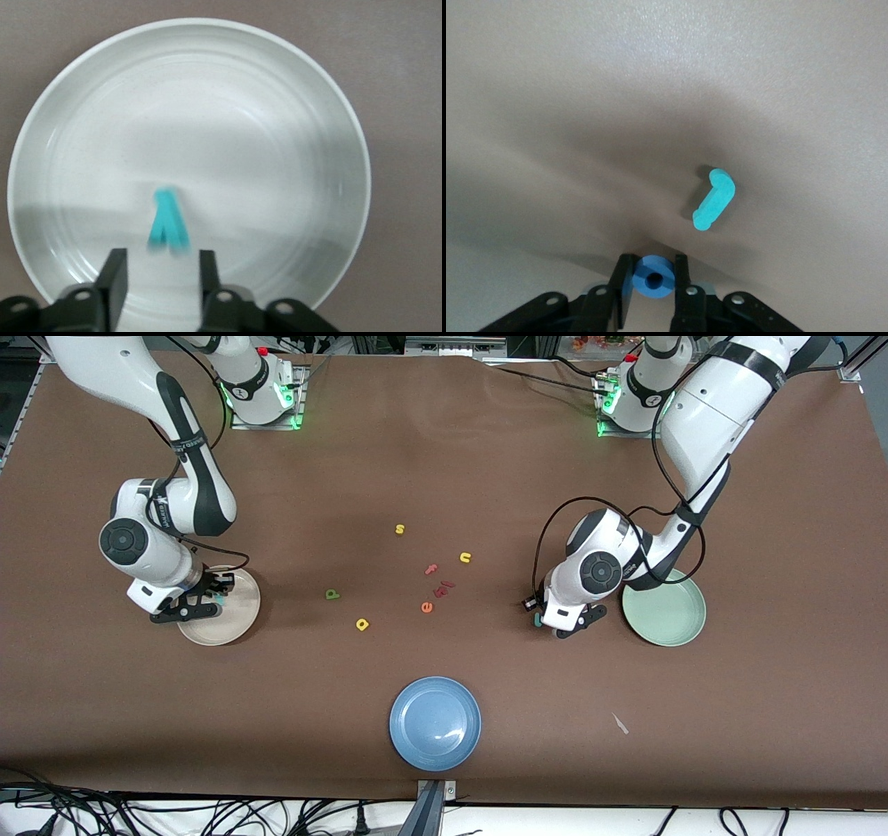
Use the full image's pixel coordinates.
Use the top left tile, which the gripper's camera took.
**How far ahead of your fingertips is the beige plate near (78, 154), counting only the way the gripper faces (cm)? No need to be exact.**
The beige plate near (78, 154): 4 centimeters.

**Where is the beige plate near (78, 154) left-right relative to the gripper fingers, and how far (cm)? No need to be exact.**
Should be 5 centimeters to the left.

